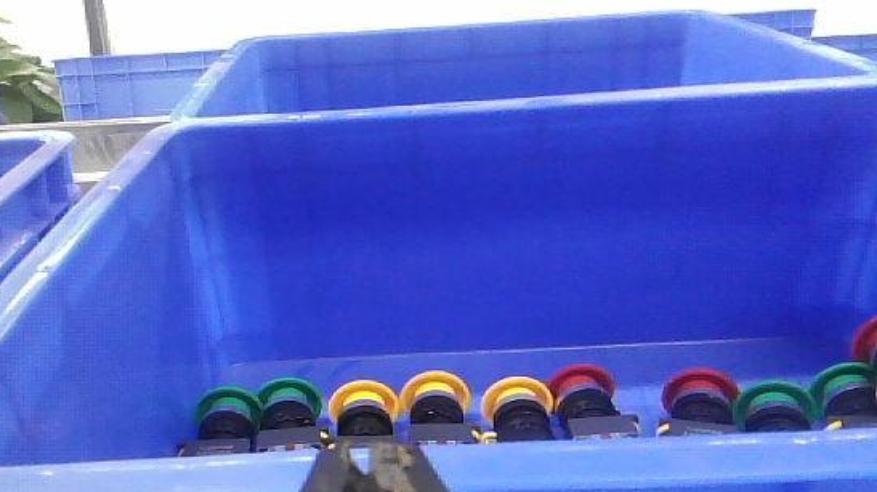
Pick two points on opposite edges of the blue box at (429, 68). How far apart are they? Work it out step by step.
Physical size ≈ 41.7 cm
Opposite edges: (199, 82), (818, 46)
Apparent size = sqrt((818 - 199)^2 + (82 - 46)^2) = 620 px
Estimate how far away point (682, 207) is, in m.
0.465
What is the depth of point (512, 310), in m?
0.496
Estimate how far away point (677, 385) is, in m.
0.427
